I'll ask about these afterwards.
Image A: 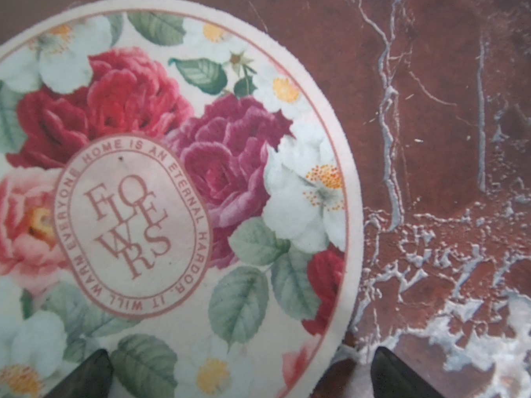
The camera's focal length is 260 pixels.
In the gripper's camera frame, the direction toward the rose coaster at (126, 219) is up.
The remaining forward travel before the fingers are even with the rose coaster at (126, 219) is 3 cm.
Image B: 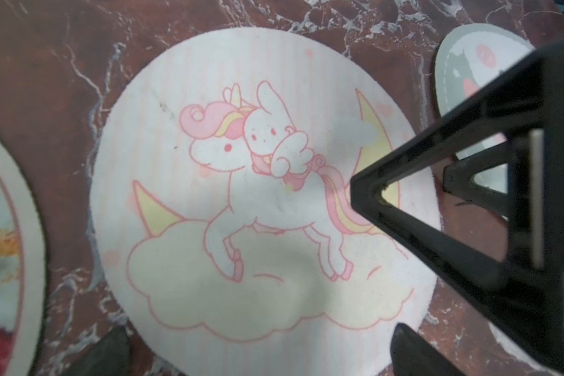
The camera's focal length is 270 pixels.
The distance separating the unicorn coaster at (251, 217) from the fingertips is 5 cm.
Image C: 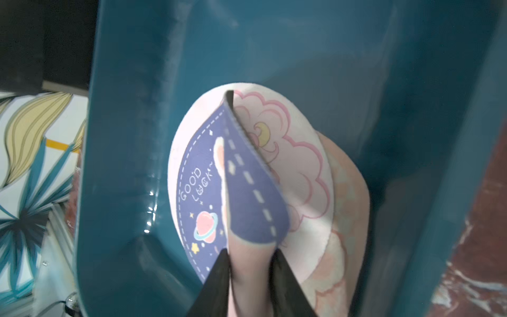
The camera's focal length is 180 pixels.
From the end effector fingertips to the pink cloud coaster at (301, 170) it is 6 cm.
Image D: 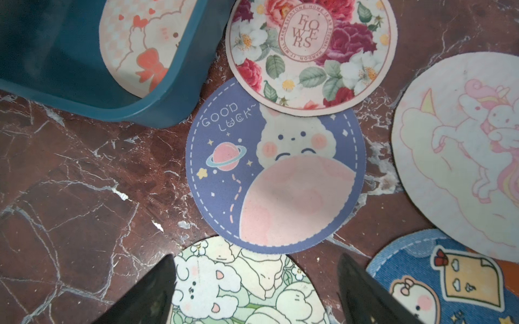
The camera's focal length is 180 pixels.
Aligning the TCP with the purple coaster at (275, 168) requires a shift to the right.
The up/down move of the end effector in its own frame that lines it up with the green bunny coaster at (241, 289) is 9 cm down.
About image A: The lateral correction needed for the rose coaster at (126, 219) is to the left.
